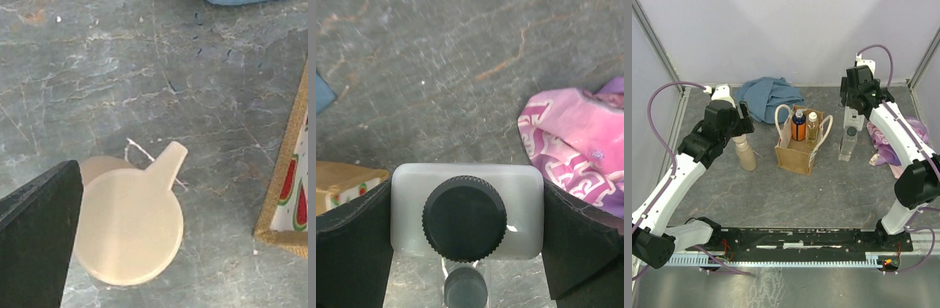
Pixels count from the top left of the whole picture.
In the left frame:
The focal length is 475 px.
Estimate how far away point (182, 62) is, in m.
0.432
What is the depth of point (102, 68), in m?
0.416
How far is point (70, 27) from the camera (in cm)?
41.8
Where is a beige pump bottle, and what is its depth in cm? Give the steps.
Pixel: (129, 224)
Edges: (126, 285), (131, 164)
Apparent size = sqrt((131 - 126)^2 + (285 - 164)^2) = 121 px
Real size ≈ 4.9 cm
Distance from the camera = focal length * real size / apparent size = 475 * 4.9 / 121 = 19.2 cm
